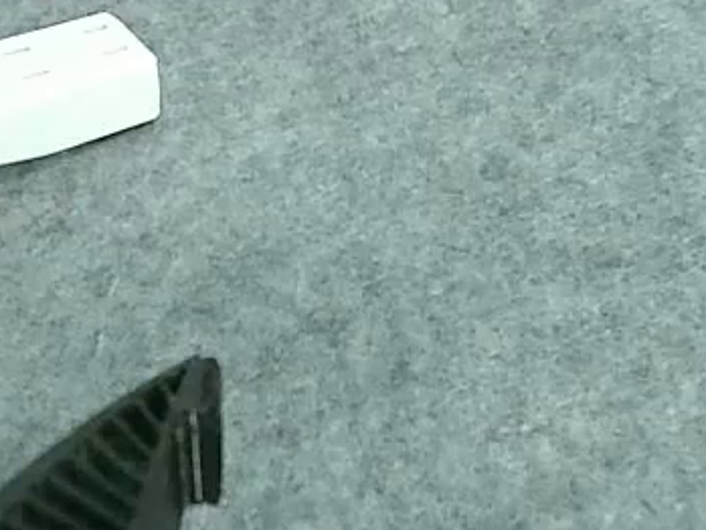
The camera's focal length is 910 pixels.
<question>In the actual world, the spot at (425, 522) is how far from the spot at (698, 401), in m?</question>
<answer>0.061 m</answer>
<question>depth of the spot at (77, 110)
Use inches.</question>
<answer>8.8 in</answer>
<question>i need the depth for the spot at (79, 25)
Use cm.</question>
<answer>23.0 cm</answer>
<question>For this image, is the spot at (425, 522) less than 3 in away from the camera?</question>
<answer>no</answer>
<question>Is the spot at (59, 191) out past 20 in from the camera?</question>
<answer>no</answer>
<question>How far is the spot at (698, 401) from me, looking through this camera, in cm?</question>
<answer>19.1 cm</answer>
